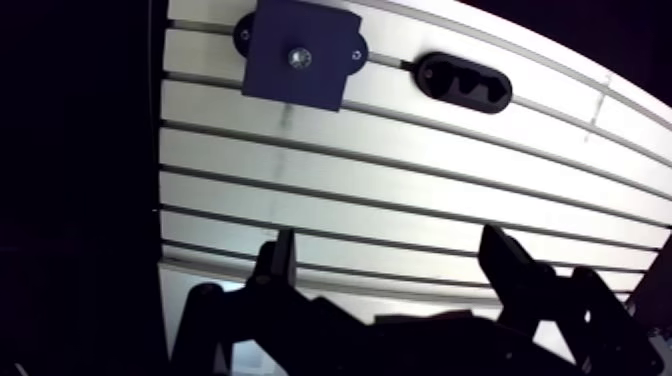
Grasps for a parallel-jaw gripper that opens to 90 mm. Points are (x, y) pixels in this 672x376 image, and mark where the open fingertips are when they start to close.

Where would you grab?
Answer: [[456, 115], [474, 58]]

